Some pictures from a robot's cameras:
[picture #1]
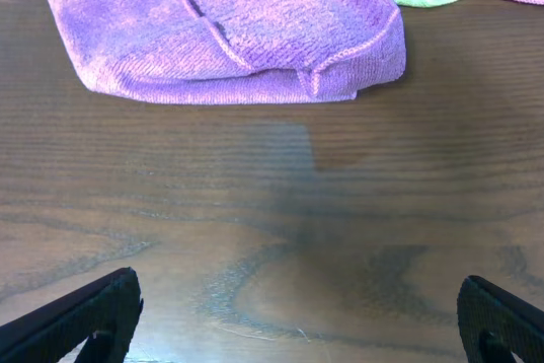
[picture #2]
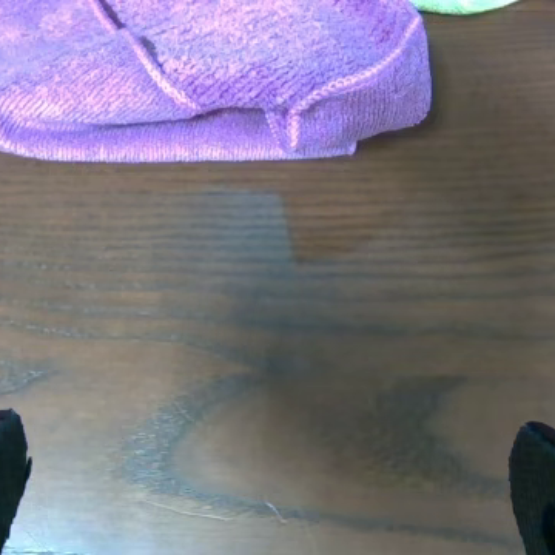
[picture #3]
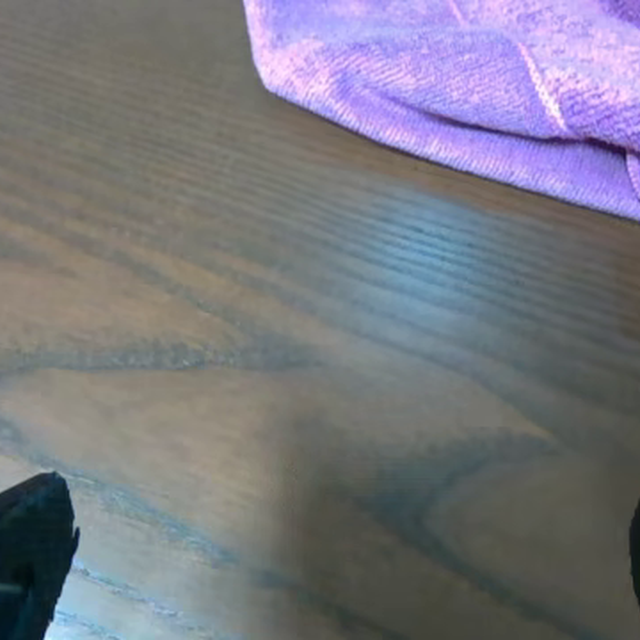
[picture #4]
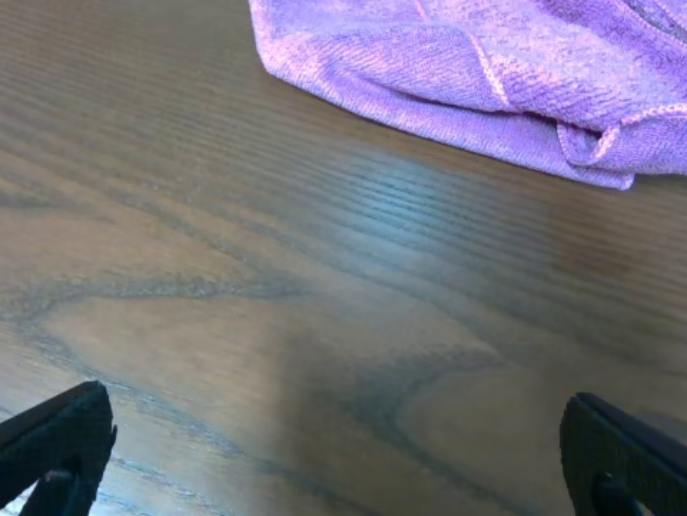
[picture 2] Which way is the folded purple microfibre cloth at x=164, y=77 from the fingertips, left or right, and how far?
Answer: left by 4.0cm
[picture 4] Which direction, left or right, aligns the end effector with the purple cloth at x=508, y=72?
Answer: right
